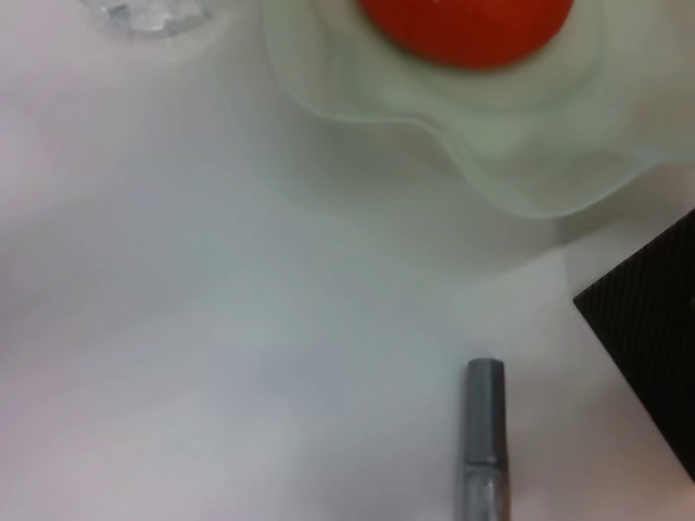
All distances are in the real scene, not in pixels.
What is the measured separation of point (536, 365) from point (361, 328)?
0.199ft

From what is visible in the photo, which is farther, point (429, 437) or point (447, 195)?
point (447, 195)

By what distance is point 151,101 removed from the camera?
0.804 ft

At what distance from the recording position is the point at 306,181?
0.785 feet

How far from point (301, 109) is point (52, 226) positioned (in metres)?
0.097

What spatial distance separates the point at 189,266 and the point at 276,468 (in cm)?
7.3

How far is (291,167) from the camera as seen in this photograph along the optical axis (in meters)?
0.241

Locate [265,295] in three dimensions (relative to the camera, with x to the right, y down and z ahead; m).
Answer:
(-0.030, 0.012, 0.223)

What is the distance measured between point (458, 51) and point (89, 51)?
0.452ft

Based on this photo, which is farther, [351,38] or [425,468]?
[351,38]

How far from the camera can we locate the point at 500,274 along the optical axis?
0.766ft

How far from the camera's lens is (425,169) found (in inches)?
9.65

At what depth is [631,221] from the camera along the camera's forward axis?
9.64 inches

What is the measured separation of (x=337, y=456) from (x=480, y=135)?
5.03 inches

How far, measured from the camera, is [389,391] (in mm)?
216

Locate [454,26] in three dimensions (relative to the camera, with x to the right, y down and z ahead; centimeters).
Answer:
(3.5, -8.2, 23.1)

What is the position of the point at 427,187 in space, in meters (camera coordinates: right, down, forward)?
(0.027, -0.028, 0.243)

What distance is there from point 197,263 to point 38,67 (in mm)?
98

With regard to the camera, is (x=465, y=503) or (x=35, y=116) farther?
(x=35, y=116)

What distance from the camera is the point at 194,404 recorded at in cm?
20.9

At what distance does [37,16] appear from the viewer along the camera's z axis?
253 millimetres
